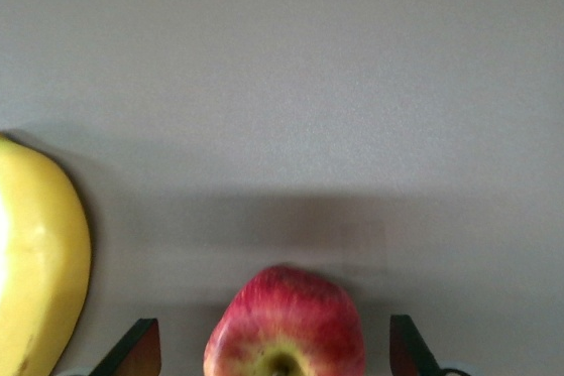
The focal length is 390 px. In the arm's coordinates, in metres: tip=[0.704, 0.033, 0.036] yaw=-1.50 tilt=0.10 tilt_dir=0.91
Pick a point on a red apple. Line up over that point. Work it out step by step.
Red apple: at (284, 356)
Going straight down, the gripper lands at: (277, 325)
Offset right in the image ≈ 0.003 m
Offset up in the image ≈ -0.010 m
Image right, in the arm's axes = (cos(yaw), sin(yaw)) = (cos(-1.50), sin(-1.50)) = (0.071, -0.997)
Image up, in the arm's axes = (-sin(yaw), cos(yaw)) = (0.997, 0.071)
Move = offset right * image right + offset up * image up = 0.003 * (0.071, -0.997) + (-0.010) * (0.997, 0.071) = (-0.010, -0.004) m
Target = tip + move = (0.704, 0.033) + (-0.010, -0.004) = (0.694, 0.029) m
Length of the move = sqrt((-0.010)^2 + (-0.004)^2) = 0.011 m
Lined up before the move (within 0.02 m)? 0.011 < 0.02, so yes
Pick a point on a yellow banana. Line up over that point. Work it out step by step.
Yellow banana: at (30, 274)
Going straight down, the gripper lands at: (277, 325)
Offset right in the image ≈ -0.121 m
Offset up in the image ≈ 0.018 m
Image right, in the arm's axes = (cos(yaw), sin(yaw)) = (cos(-1.50), sin(-1.50)) = (0.071, -0.997)
Image up, in the arm's axes = (-sin(yaw), cos(yaw)) = (0.997, 0.071)
Move = offset right * image right + offset up * image up = -0.121 * (0.071, -0.997) + 0.018 * (0.997, 0.071) = (0.009, 0.122) m
Target = tip + move = (0.704, 0.033) + (0.009, 0.122) = (0.713, 0.155) m
Length of the move = sqrt(0.009^2 + 0.122^2) = 0.122 m
Lined up before the move (within 0.02 m)? 0.122 >= 0.02, so no
